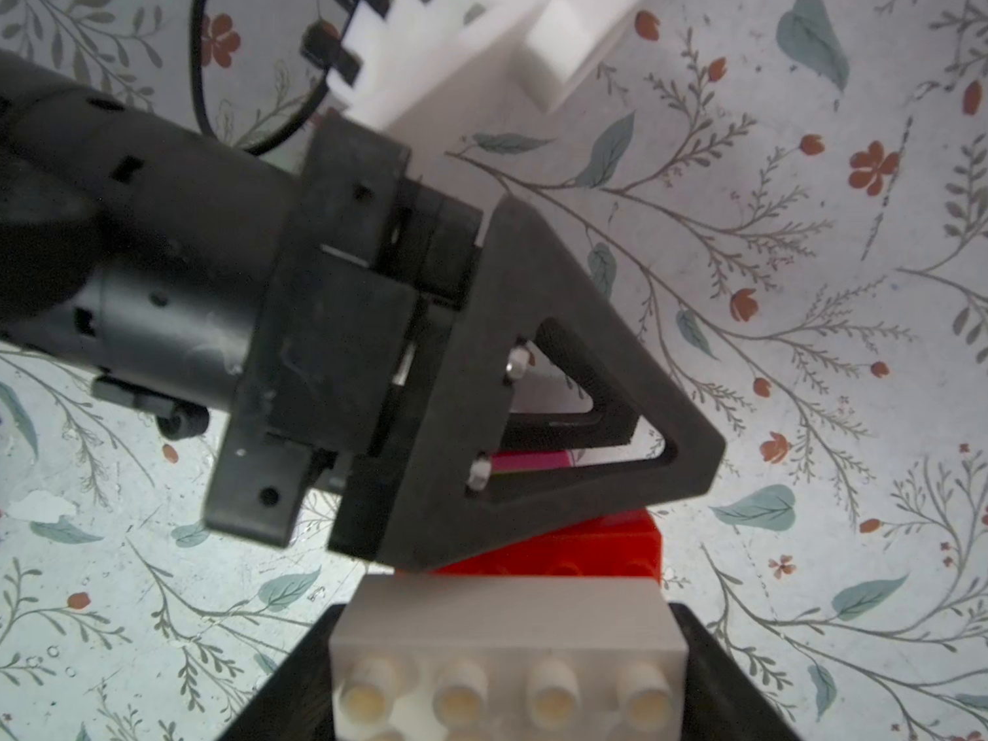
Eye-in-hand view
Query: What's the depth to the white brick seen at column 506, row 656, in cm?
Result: approx. 7.1 cm
